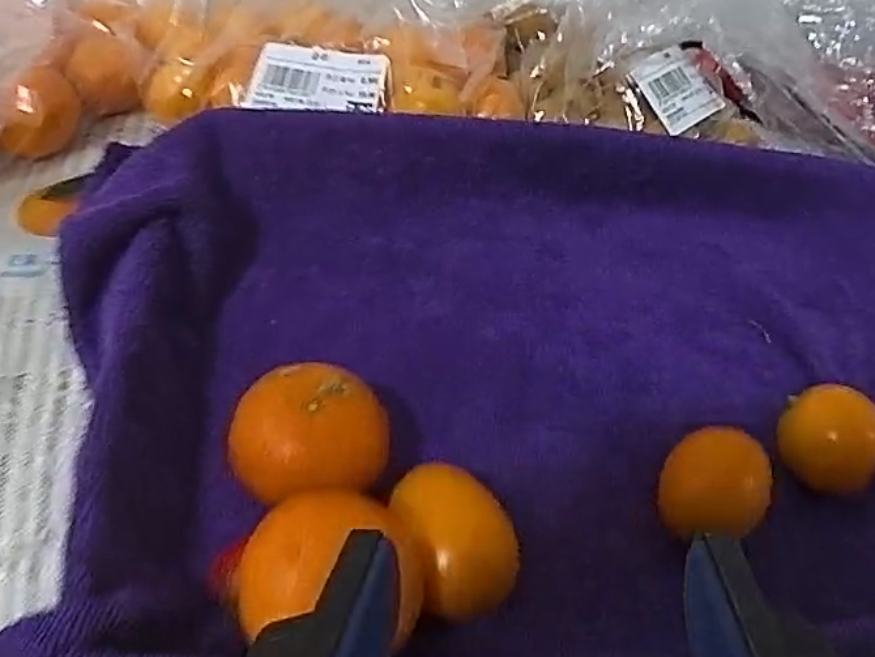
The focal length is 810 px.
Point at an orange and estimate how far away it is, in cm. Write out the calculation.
Position in the image: (304, 429)
Endpoints: (227, 443), (387, 417)
Apparent span = sqrt((387 - 227)^2 + (443 - 417)^2) = 162 px
Physical span ≈ 4.1 cm
Depth = focal length * physical span / apparent span = 810 * 4.1 / 162 = 20.5 cm
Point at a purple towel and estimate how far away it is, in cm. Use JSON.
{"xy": [551, 298], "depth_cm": 27.9}
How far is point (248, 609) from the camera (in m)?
0.150
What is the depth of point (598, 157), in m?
0.302
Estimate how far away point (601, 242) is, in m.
0.304
